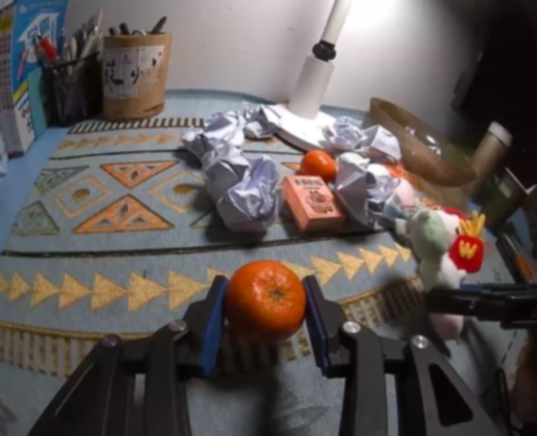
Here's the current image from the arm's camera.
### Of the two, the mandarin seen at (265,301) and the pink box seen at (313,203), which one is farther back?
The pink box.

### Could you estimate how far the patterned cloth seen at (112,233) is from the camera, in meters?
0.149 m.

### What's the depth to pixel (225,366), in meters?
0.112 m.

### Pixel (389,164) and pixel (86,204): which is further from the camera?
Pixel (389,164).

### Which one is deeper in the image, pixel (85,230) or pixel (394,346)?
Pixel (85,230).

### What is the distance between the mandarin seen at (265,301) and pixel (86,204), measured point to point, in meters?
0.173 m.

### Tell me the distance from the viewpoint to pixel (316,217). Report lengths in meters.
0.188 m.

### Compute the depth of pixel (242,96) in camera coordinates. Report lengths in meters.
0.373 m.

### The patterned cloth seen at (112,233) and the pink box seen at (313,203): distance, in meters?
0.164 m.

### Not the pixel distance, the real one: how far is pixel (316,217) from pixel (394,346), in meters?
0.129 m.

